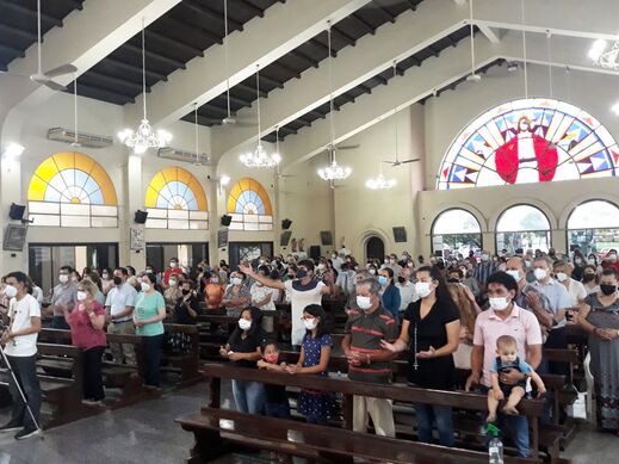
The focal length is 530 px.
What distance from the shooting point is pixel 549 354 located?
182 inches

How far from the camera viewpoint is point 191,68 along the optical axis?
42.2 ft

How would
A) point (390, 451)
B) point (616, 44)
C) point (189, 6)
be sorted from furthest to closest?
point (189, 6)
point (616, 44)
point (390, 451)

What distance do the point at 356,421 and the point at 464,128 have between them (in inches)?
641

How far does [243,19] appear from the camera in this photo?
462 inches

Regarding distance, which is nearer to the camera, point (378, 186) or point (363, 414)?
point (363, 414)

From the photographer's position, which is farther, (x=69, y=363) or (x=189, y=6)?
(x=189, y=6)

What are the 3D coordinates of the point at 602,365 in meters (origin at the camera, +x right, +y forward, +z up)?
(2.51, 4.53, -1.14)

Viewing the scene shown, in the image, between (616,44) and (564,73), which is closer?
(616,44)

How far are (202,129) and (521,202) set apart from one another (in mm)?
10512

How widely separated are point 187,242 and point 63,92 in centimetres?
520

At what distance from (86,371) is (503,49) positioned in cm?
1405

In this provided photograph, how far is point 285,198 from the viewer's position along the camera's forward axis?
19659 mm

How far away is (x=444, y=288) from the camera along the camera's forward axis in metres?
3.78

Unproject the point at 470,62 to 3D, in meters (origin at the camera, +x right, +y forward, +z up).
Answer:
(4.83, 15.94, 5.08)

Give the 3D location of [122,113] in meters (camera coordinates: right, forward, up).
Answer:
(-4.91, 13.95, 3.09)

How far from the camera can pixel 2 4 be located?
910 cm

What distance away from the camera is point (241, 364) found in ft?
14.5

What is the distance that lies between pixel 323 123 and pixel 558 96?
25.1ft

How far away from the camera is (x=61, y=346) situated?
18.7 feet

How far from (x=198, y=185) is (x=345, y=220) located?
620 centimetres

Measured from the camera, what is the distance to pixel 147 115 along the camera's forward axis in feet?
44.8

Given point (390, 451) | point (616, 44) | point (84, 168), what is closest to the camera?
point (390, 451)
